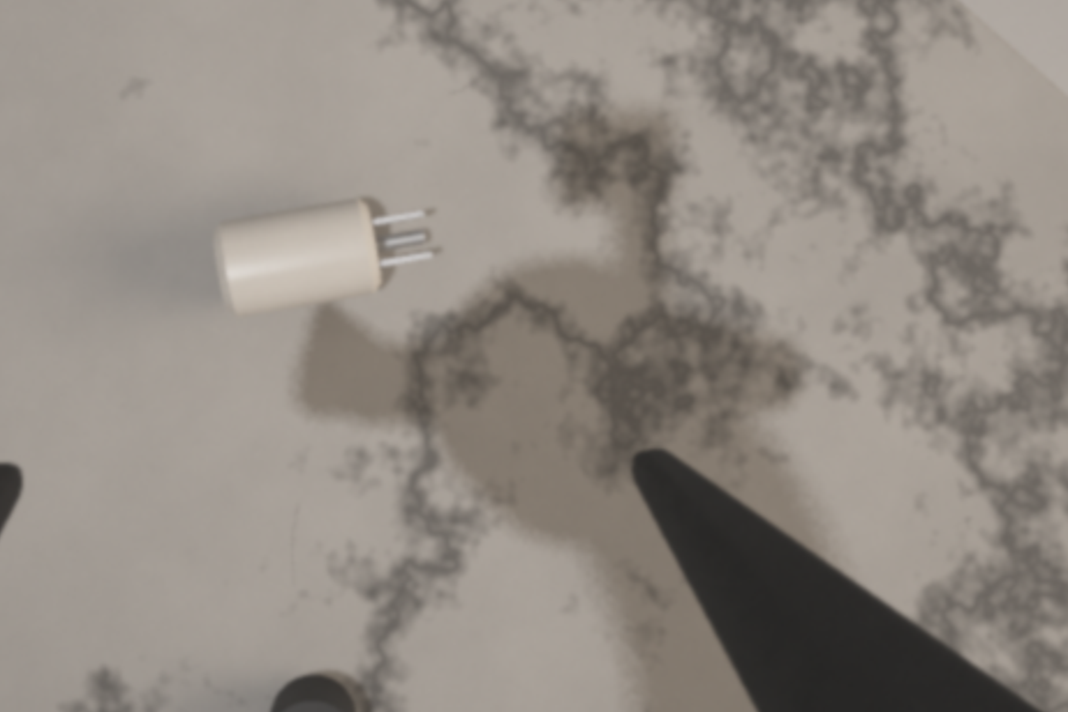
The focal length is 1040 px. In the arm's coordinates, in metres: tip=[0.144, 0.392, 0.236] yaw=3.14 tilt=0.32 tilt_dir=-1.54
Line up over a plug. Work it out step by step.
Plug: pixel (306, 255)
Going straight down, the gripper lands at: (337, 370)
Offset right in the image ≈ -0.009 m
Offset up in the image ≈ 0.036 m
Image right, in the arm's axes = (cos(yaw), sin(yaw)) = (cos(3.14), sin(3.14)) = (-1.000, 0.002)
Image up, in the arm's axes = (-sin(yaw), cos(yaw)) = (-0.002, -1.000)
Move = offset right · image right + offset up · image up = -0.009 · (-1.000, 0.002) + 0.036 · (-0.002, -1.000) = (0.009, -0.036) m
Goal = tip + move = (0.144, 0.392) + (0.009, -0.036) = (0.153, 0.356) m
Distance to move = √(0.009² + (-0.036)²) = 0.037 m
Lined up before moving (within 0.02 m)? 0.037 ≥ 0.02, so no
